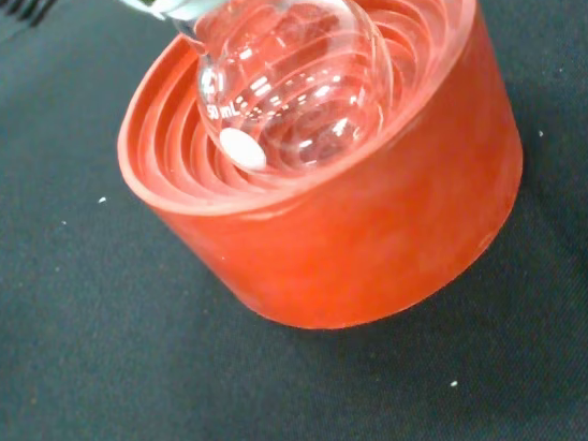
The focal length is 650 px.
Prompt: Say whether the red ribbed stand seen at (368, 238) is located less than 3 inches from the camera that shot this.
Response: No

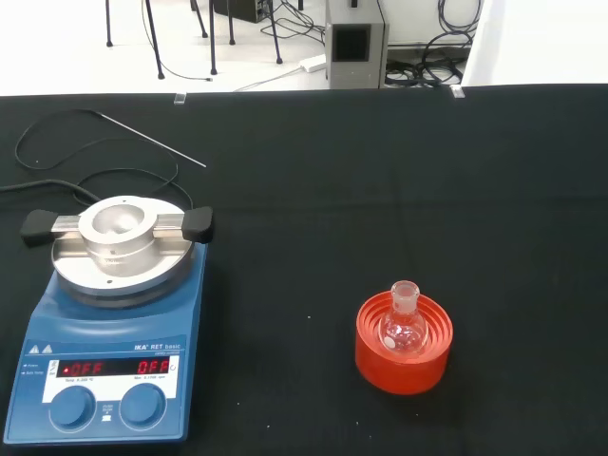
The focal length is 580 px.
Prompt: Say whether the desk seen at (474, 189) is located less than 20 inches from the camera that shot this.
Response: No

